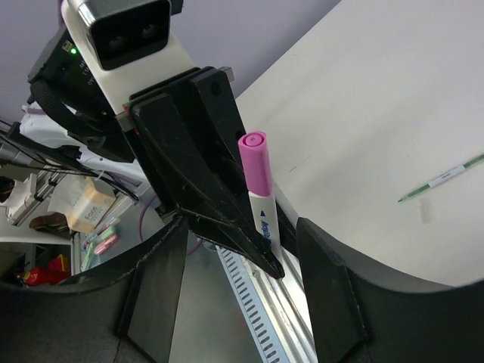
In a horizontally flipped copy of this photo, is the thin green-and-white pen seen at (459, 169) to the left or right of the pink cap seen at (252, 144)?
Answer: left
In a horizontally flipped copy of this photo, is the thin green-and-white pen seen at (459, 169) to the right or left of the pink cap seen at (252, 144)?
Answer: left
